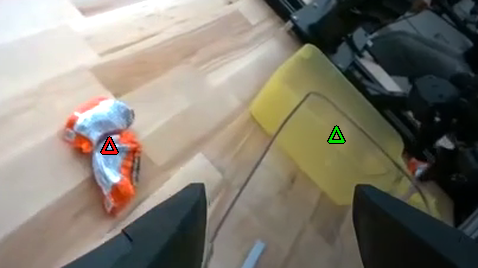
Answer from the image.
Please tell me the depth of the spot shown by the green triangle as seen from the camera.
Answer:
42.1 cm
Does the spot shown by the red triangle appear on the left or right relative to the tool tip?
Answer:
Left
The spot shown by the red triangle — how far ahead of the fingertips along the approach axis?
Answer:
19.1 cm
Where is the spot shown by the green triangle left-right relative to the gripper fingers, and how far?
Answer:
8.4 cm to the right
